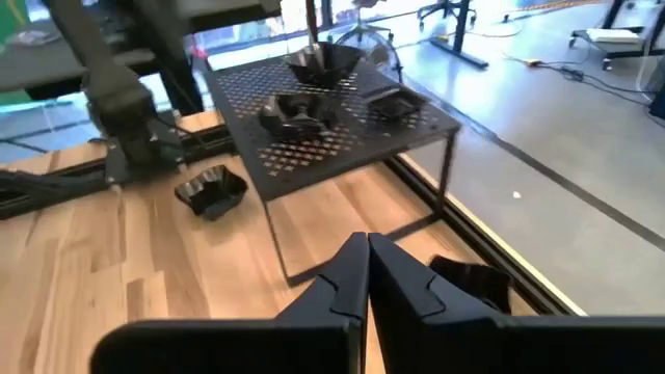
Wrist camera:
<question>From the camera's point of view, is the spot at pixel (468, 28) or the spot at pixel (456, 104) farther away? Tell me briefly.</question>
<answer>It would be the spot at pixel (468, 28).</answer>
<question>What's the distance from my viewpoint to the spot at pixel (125, 132) in centimetres? Tell me briefly.</question>
<answer>Roughly 53 cm from the viewpoint.</answer>
<question>I'd like the distance from the camera to the spot at pixel (448, 290). I need it in centimetres. Tell me briefly.</question>
<answer>Somewhere near 7 cm.</answer>
<question>Which of these is closer to the viewer: the spot at pixel (648, 189) or the spot at pixel (27, 111)? Tell me briefly.</question>
<answer>The closer one is the spot at pixel (648, 189).</answer>
<question>Report the depth value at the spot at pixel (300, 154). I need it in centimetres. Tell me briefly.</question>
<answer>About 34 cm from the camera.</answer>
